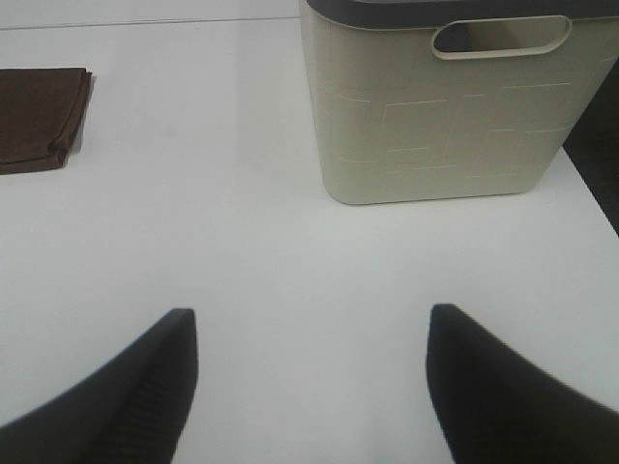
Input: Which lies at the greater depth: pixel x=101, y=87 or pixel x=157, y=247?
Output: pixel x=101, y=87
Input: Pixel x=541, y=425 is how far from the camera, in cm? Digits only.
Output: 7.0
Input: What distance is there between pixel x=421, y=239 and pixel x=459, y=203, in cm? Digits only.
Output: 5.9
Input: Camera distance of pixel x=459, y=203, in cm? Digits only.
Output: 45.9
Input: At what distance from the camera does pixel x=296, y=282 appear, in cm? Digits only.
Output: 40.6
Input: What's the 3D distance pixel x=101, y=87 to pixel x=15, y=361, in cm? Digits only.
Output: 34.2
